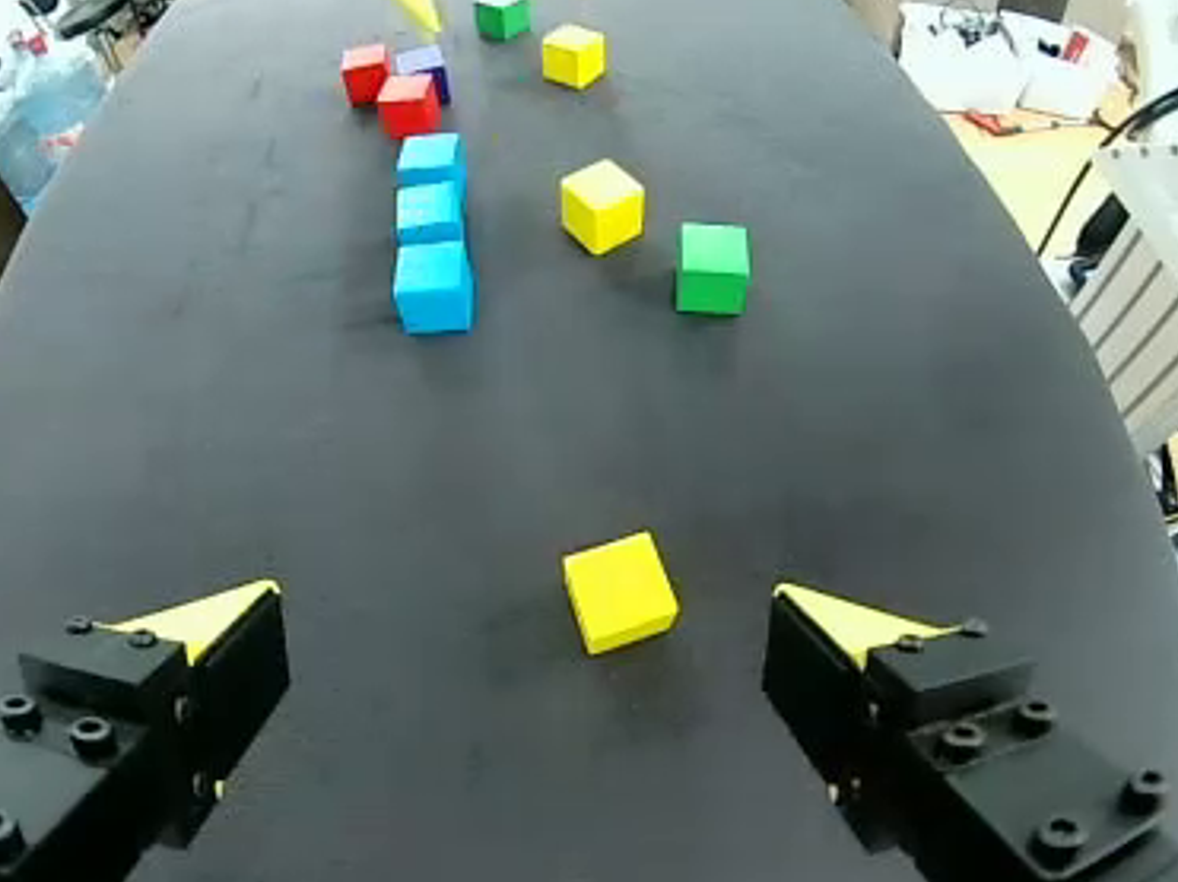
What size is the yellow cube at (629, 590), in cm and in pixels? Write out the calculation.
Physical size ≈ 3.2 cm
Edges: (573, 609), (667, 578)
Size in pixels = √((667 − 573)² + (609 − 578)²) = 99 px
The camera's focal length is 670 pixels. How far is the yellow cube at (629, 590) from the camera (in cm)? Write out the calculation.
Depth = focal length × physical size / size in pixels = 670 × 3.2 / 99 = 21.7 cm
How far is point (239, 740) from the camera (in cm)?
8.3
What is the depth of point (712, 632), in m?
0.219
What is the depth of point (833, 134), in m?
0.379
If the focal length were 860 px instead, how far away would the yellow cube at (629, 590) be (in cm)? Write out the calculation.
Depth = focal length × physical size / size in pixels = 860 × 3.2 / 99 = 27.8 cm
